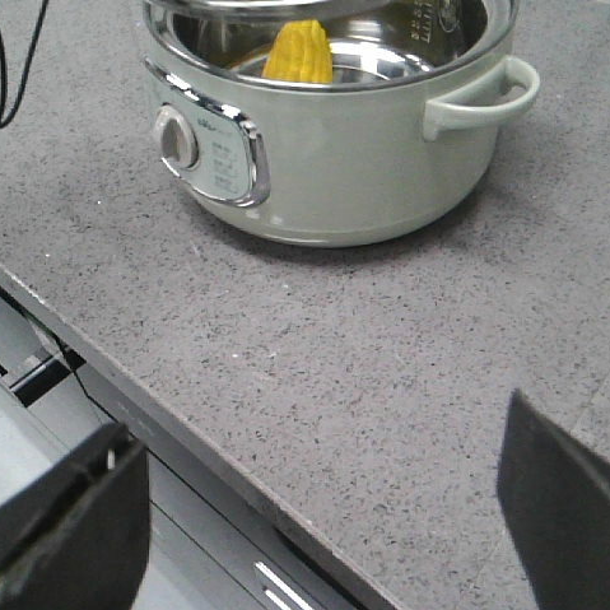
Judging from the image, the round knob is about 3.8 centimeters long.
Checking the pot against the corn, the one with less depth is the pot.
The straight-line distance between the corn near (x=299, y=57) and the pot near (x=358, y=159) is 11.6 centimeters.
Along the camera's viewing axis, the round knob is 37.9 centimeters out.
